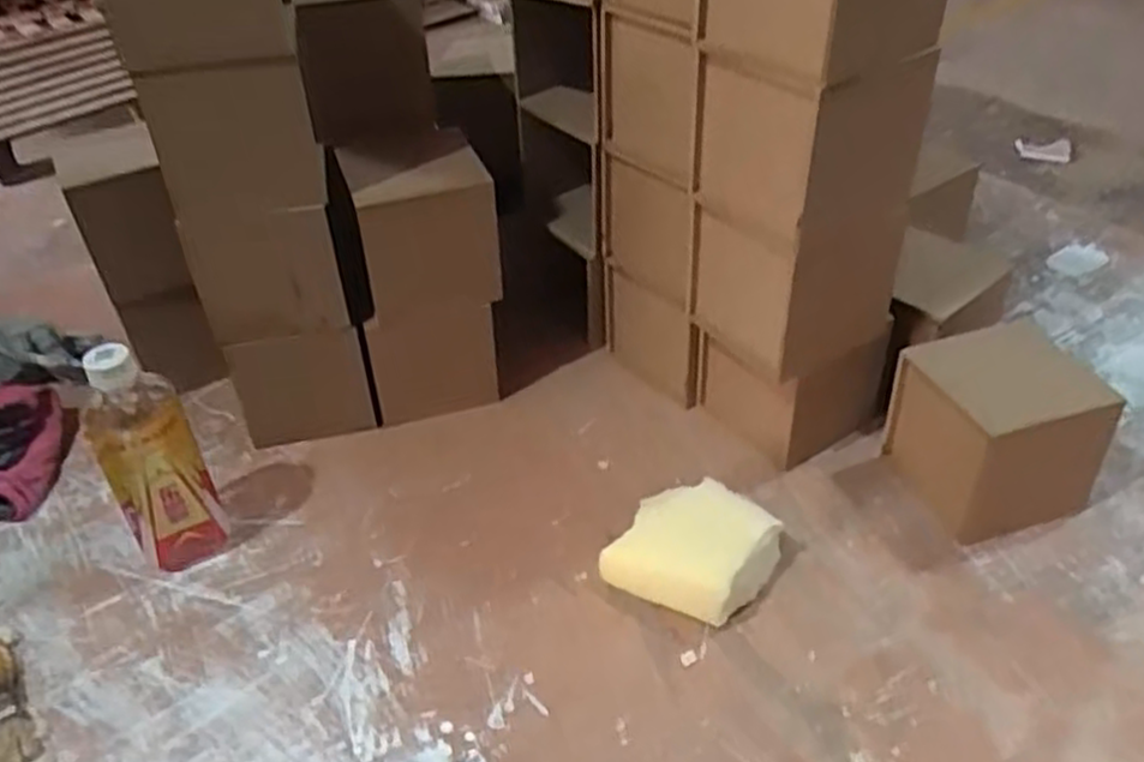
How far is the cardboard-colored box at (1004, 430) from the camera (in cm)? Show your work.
Opposite edges: (885, 430), (1116, 430)
Actual size ~ 17.6 cm
Size in pixels = 1116 - 885 = 231 px
Focal length ~ 900 px
Depth = focal length * actual size / size in pixels = 900 * 17.6 / 231 = 68.6 cm
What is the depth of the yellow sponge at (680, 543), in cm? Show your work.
Opposite edges: (639, 504), (769, 580)
Actual size ~ 10.9 cm
Size in pixels = sqrt((769 - 639)**2 + (580 - 504)**2) = 151 px
Depth = focal length * actual size / size in pixels = 900 * 10.9 / 151 = 65.0 cm
